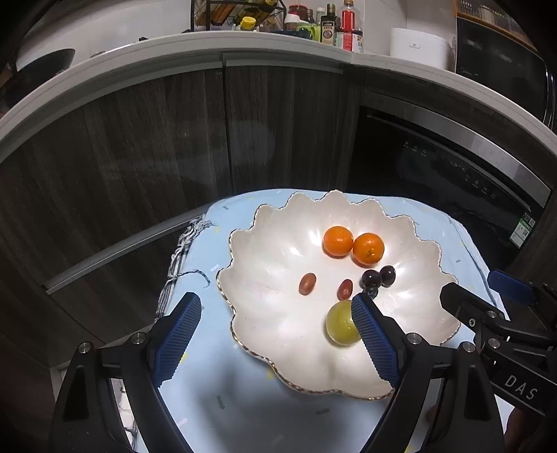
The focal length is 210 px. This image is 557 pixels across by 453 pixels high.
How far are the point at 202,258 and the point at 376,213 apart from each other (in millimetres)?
273

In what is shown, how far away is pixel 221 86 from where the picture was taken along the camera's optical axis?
0.34 metres

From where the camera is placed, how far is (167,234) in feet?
1.52

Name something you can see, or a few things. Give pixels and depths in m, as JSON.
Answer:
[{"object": "green fruit", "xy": [339, 329], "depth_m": 0.189}, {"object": "white scalloped plate", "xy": [243, 345], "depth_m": 0.153}]

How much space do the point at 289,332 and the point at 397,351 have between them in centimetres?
17.3

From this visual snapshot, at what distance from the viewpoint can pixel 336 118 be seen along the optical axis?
1.848ft

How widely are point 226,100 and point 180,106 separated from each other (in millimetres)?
95

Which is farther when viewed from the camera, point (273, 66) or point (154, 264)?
point (154, 264)

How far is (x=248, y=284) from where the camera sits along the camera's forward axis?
0.24 m

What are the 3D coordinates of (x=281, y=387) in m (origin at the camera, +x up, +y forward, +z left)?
(-0.154, 0.181, -0.006)

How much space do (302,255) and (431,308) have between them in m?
0.20

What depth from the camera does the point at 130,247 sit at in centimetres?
41.6

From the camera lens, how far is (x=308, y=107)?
485 mm

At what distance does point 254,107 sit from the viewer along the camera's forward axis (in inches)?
16.08

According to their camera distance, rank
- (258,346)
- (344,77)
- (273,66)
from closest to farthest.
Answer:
(258,346) → (273,66) → (344,77)

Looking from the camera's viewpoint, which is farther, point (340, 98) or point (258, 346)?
point (340, 98)

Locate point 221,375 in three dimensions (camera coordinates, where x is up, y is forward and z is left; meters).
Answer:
(-0.146, 0.187, 0.057)

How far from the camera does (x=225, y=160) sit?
17.84 inches
